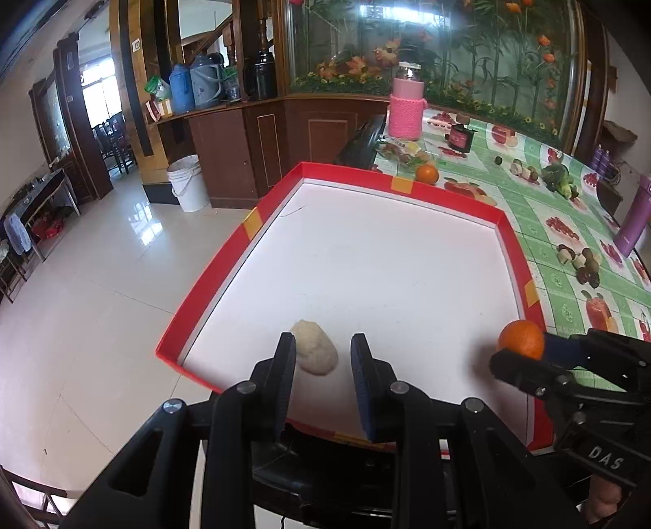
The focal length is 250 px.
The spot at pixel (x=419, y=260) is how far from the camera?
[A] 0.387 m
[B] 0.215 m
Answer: B
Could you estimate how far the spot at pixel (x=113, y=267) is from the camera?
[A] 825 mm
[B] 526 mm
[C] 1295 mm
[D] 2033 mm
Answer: C
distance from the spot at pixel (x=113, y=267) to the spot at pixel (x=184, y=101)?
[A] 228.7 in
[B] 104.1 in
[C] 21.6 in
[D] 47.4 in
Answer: D
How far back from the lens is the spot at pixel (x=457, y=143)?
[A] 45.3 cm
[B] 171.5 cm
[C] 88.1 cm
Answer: A
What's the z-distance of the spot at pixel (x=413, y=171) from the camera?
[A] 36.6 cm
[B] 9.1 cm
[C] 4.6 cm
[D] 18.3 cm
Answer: A
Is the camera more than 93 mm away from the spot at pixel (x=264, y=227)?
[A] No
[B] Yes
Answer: B
